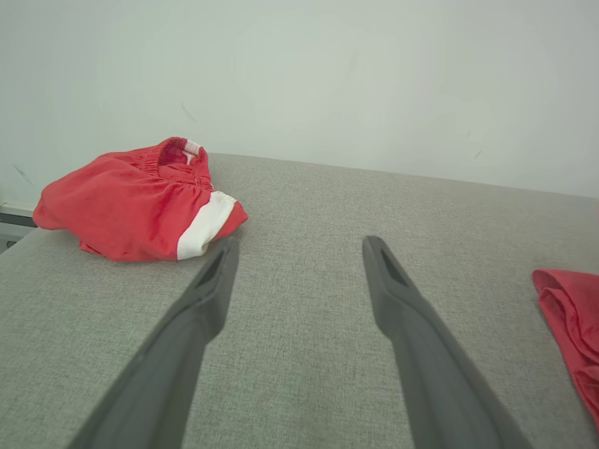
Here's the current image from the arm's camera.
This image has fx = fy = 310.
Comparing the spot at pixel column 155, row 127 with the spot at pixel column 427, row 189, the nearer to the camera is the spot at pixel column 427, row 189.
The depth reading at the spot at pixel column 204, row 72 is 56.7 centimetres.
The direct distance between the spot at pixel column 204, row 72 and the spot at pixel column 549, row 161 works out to 67.3 centimetres.
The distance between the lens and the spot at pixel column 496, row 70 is 50.9 centimetres.
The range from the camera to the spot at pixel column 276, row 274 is 24.0 centimetres.
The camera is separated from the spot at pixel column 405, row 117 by 56.3 centimetres.
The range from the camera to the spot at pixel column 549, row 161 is 56.9 centimetres.
